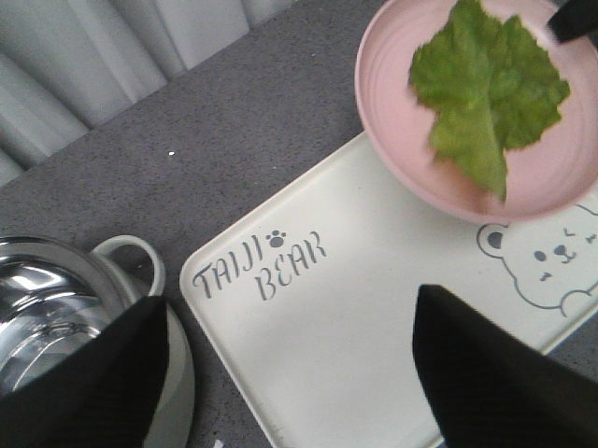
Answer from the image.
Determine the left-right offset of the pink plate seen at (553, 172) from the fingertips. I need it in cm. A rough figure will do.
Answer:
Right: 21 centimetres
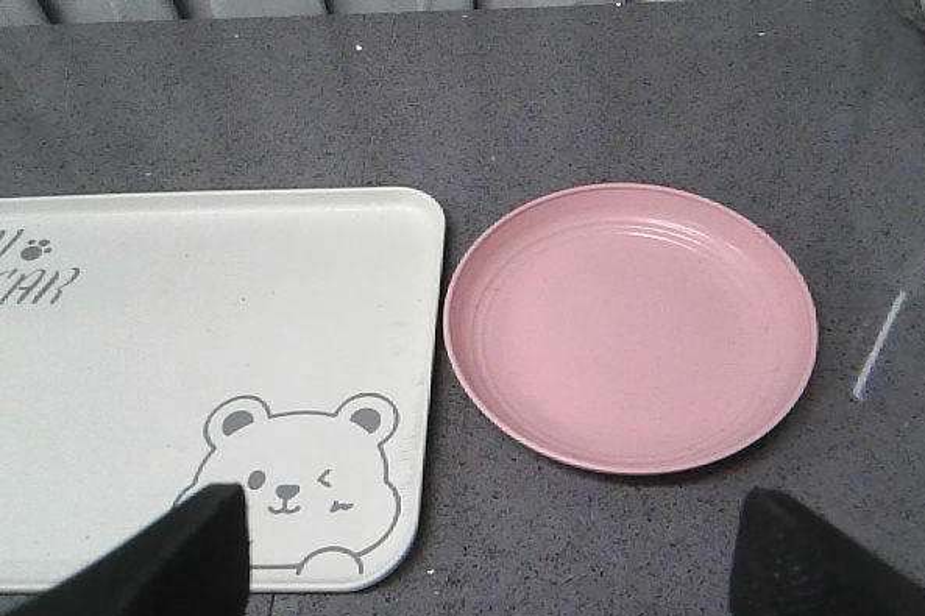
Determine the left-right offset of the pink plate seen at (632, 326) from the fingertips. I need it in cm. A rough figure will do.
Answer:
Right: 8 centimetres
